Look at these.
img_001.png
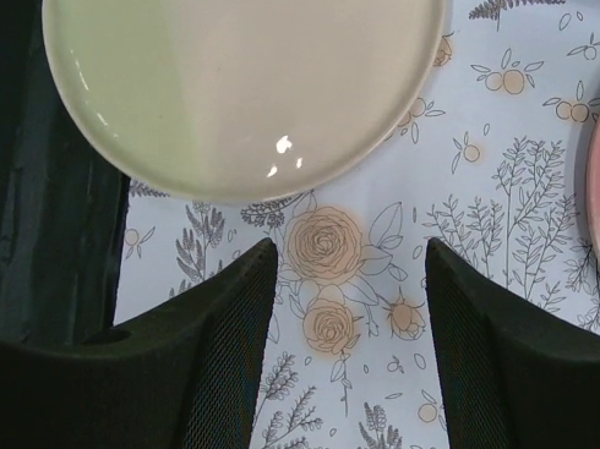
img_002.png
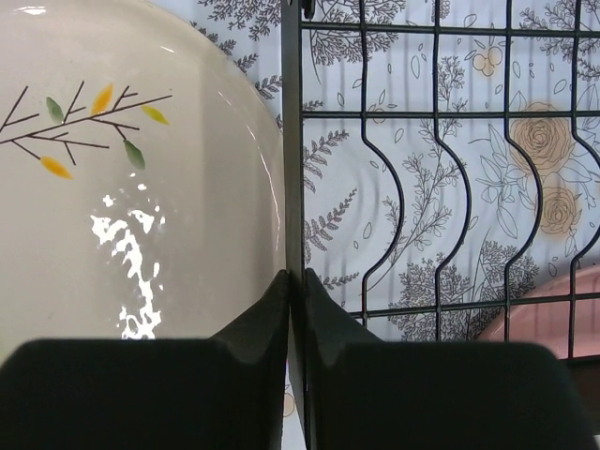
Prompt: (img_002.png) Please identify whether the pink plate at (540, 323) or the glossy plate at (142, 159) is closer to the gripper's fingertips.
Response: the glossy plate

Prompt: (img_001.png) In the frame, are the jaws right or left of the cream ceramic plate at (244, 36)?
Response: right

